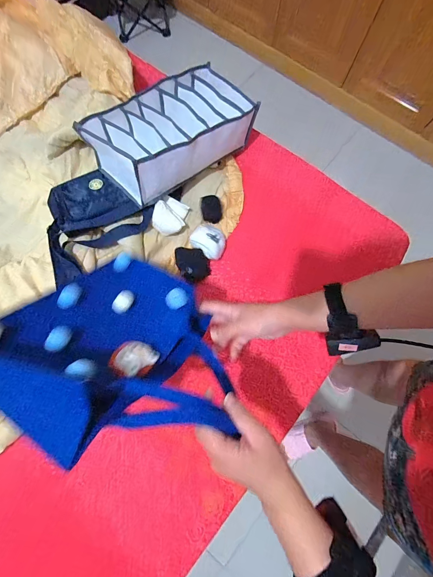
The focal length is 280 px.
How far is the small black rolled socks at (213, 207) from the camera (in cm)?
70.1
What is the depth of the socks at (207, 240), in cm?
68.0
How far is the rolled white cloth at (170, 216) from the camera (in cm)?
67.4
